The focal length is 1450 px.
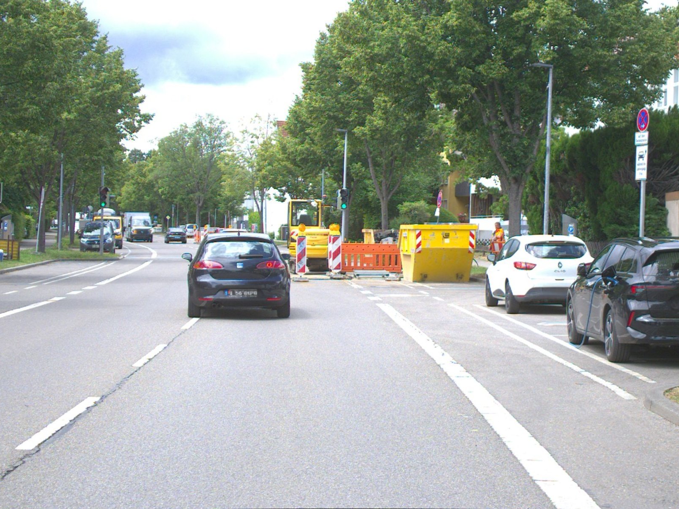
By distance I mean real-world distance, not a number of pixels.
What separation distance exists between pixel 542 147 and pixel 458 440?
1285 inches

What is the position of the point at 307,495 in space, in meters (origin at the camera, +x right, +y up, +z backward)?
(-0.19, -1.37, -8.32)

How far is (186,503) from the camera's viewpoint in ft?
26.8

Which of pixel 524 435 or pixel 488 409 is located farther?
pixel 488 409

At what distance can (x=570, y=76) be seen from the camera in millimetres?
41086

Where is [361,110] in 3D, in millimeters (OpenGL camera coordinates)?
(1114, 7124, -72550)

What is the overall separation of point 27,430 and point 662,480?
4.75 m

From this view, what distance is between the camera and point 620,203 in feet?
143

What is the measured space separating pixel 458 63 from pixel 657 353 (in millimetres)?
24746

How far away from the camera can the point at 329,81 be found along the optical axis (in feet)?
236

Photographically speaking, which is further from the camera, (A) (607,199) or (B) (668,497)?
(A) (607,199)

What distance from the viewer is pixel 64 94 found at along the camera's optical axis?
40.9m

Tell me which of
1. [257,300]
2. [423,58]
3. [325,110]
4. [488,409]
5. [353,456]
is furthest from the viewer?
[325,110]

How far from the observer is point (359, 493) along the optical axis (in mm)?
8544

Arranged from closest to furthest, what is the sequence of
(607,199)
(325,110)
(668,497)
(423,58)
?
(668,497) → (423,58) → (607,199) → (325,110)

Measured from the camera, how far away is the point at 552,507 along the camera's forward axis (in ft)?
26.7

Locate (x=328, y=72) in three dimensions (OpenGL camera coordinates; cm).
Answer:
(-55, 895, -7189)

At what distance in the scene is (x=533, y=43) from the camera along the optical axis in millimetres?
41266

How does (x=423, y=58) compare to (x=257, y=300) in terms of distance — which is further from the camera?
(x=423, y=58)

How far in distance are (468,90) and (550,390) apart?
27164mm

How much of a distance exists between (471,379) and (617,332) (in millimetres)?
2982

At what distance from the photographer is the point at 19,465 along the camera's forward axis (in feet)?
31.0

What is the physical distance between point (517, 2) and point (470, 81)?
119 inches
